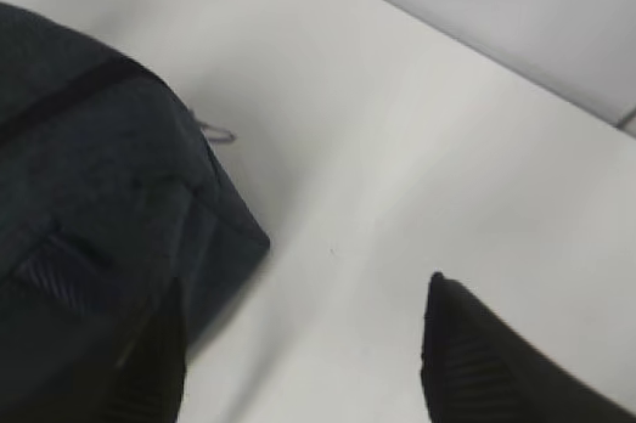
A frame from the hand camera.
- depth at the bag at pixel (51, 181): 20.9 centimeters
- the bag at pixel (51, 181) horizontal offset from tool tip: left: 8.6 centimeters
